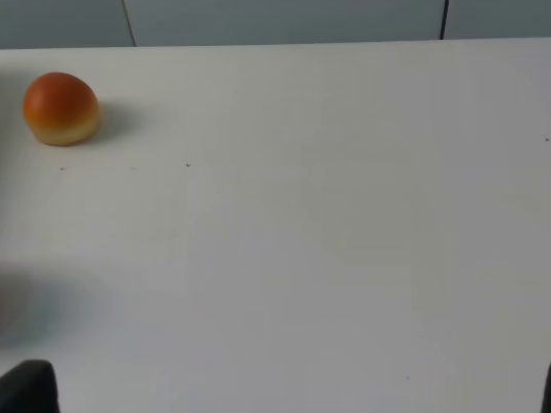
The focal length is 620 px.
(1) What depth would a depth sensor at the camera report for the point at [450, 73] (mm)?
Solution: 619
(2) Taking the point at [378, 399] as the reference, how far behind it is the point at [522, 270] in depth (mm)?
Solution: 63
(3) Please report the distance between the lens and the point at [238, 329]. In mm, please.
Solution: 428
(4) For this image, is the point at [119, 39] less than 400 mm away from the camera?
Solution: no
(5) how far apart the point at [522, 270] and the point at [228, 96]
In mm, please.
Solution: 314
